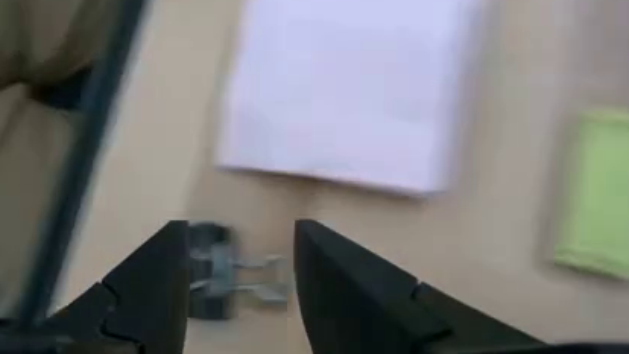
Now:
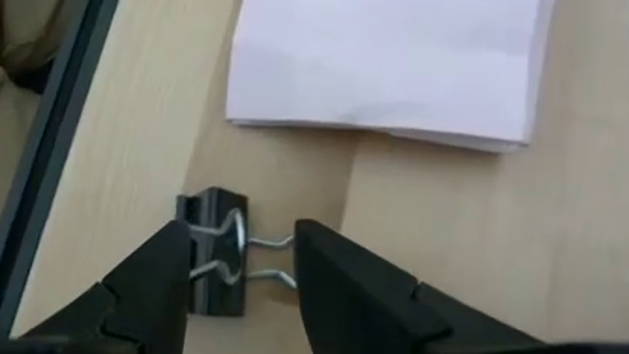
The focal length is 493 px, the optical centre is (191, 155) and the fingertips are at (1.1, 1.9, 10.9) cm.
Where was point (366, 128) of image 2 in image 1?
[321, 178]
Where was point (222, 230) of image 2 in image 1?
[214, 253]
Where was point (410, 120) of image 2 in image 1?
[354, 172]
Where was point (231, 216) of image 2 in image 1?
[220, 244]
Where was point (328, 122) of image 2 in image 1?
[293, 172]
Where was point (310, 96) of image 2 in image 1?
[280, 150]
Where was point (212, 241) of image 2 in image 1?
[206, 262]
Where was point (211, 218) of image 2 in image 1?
[206, 245]
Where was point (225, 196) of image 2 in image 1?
[215, 228]
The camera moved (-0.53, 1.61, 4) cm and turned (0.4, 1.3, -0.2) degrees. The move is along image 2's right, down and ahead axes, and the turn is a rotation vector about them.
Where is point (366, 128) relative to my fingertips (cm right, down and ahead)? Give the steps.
Same point in image 1: (321, 178)
Lens distortion: small
With the camera's turn undone = (321, 178) rotated by (-0.4, -1.3, 0.2) degrees = (309, 182)
Parallax in x = 309 - 366 = -57 px
Pixels from centre = 309 - 191 = 118 px
Depth = (focal length * move right - pixels from centre * move ahead) / parallax = (493 * (-0.53) - 118 * 4) / (-57) = (-261.29 - 472) / (-57) = -733.29 / (-57) = 12.9 cm
Right of the camera = (x - centre x) * depth / focal length = (366 - 191) * 12.9 / 493 = 4.6 cm
Down from the camera = (y - centre y) * depth / focal length = (128 - 155) * 12.9 / 493 = -0.7 cm
Offset = (right, down, depth) - fingertips = (4.6, -0.7, 12.9) - (1.1, 1.9, 10.9) = (3.5, -2.6, 2.0) cm
Is that point where the fingertips would close? no
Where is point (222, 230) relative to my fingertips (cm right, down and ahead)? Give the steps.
Same point in image 1: (214, 253)
Lens distortion: small
With the camera's turn undone = (214, 253) rotated by (-0.4, -1.3, 0.2) degrees = (202, 257)
Parallax in y = 257 - 230 = 27 px
Pixels from centre = 257 - 155 = 102 px
Depth = (focal length * move down - pixels from centre * move ahead) / parallax = (493 * 1.61 - 102 * 4) / 27 = (793.73 - 408) / 27 = 385.73 / 27 = 14.3 cm
Right of the camera = (x - centre x) * depth / focal length = (222 - 191) * 14.3 / 493 = 0.9 cm
Down from the camera = (y - centre y) * depth / focal length = (230 - 155) * 14.3 / 493 = 2.2 cm
Offset = (right, down, depth) - fingertips = (0.9, 2.2, 14.3) - (1.1, 1.9, 10.9) = (-0.2, 0.3, 3.4) cm
Is that point where the fingertips would close? no
